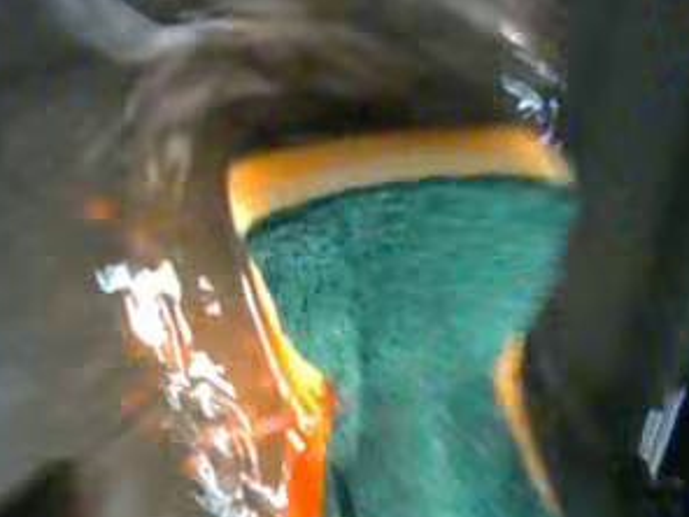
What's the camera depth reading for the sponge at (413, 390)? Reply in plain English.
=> I'd say 4.8 inches.
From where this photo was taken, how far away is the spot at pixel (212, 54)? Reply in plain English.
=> I'd estimate 5.1 inches.
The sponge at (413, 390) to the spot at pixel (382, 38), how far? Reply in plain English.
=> It's about 2.4 inches.
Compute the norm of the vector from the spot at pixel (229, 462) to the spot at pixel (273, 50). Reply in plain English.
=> They're about 3.3 inches apart.
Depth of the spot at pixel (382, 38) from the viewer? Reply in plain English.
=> 5.1 inches, roughly.
